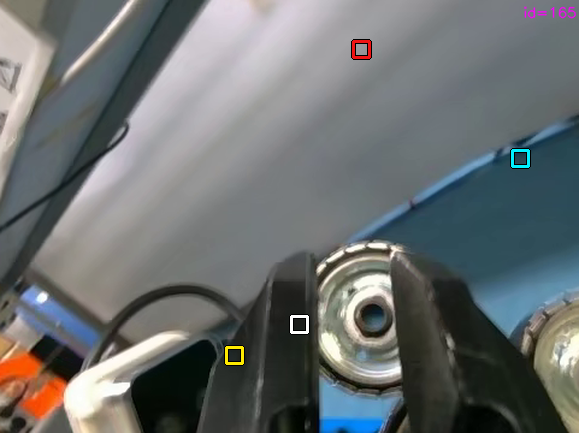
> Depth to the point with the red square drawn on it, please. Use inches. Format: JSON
{"result_in": 23}
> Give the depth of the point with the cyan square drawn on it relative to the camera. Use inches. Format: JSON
{"result_in": 23}
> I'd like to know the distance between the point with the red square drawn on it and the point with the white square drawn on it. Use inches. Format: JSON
{"result_in": 23}
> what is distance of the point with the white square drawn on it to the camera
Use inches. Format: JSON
{"result_in": 3}
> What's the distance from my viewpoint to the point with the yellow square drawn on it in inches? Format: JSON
{"result_in": 3}
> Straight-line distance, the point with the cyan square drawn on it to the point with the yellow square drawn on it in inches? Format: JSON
{"result_in": 23}
